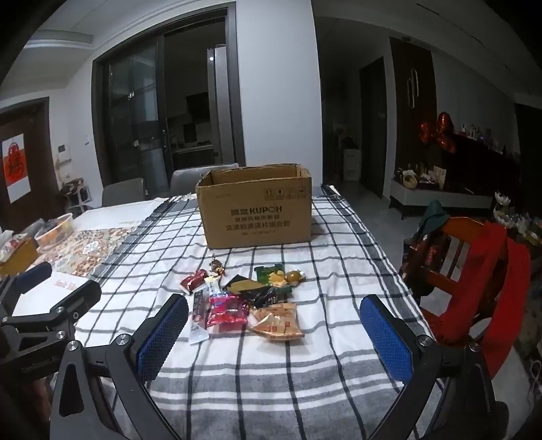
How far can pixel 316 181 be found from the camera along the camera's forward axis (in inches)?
63.89

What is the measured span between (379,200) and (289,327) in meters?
2.93

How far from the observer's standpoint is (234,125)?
1.42 meters

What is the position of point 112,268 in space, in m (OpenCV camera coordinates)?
(-0.407, 0.090, 0.406)

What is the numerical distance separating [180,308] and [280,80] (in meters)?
1.63

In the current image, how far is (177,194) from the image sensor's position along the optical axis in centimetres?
91.7

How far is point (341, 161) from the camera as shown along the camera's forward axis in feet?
11.28

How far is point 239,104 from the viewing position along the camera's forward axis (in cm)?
132.9

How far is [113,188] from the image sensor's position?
3.020 feet

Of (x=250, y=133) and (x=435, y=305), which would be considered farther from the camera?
(x=250, y=133)

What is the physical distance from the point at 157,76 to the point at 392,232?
8.913ft

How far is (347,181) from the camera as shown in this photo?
348.9 cm

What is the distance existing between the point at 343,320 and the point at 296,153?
4.736 feet

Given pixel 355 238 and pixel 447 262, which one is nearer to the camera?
pixel 355 238

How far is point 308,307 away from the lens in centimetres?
30.4

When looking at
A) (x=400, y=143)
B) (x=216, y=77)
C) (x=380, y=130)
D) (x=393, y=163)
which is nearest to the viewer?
(x=216, y=77)

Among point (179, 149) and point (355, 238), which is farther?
point (179, 149)

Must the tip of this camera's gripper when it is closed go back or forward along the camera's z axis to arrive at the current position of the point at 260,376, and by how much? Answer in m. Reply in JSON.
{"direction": "forward", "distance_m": 0.078}

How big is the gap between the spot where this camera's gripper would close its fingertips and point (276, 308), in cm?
15.5

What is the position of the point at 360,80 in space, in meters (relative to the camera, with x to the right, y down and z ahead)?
(1.504, -2.662, 2.697)

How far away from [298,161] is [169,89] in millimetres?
3297

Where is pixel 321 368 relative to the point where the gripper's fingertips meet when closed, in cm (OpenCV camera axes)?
(5.6, 12.5, 7.7)

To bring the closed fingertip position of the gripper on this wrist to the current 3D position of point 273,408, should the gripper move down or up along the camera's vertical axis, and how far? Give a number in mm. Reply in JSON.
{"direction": "down", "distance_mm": 156}

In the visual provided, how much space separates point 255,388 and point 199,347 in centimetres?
9.8

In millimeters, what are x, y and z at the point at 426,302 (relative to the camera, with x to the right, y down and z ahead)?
(989, 451, 1038)

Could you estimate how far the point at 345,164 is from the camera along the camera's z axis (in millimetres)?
3416

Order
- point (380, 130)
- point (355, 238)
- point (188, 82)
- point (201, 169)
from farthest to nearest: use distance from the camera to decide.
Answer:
point (188, 82) → point (380, 130) → point (201, 169) → point (355, 238)
